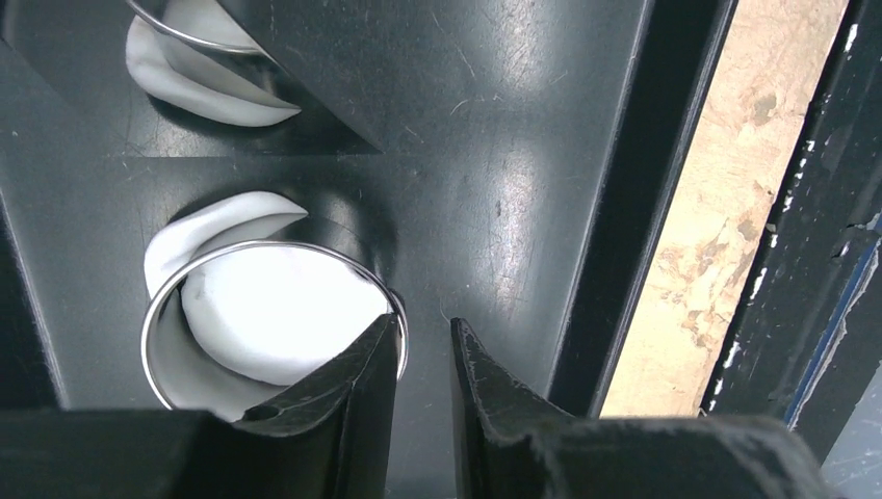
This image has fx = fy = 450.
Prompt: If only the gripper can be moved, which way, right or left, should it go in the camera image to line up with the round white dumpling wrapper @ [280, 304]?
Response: left

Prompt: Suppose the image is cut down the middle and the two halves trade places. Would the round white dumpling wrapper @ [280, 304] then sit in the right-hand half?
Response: yes

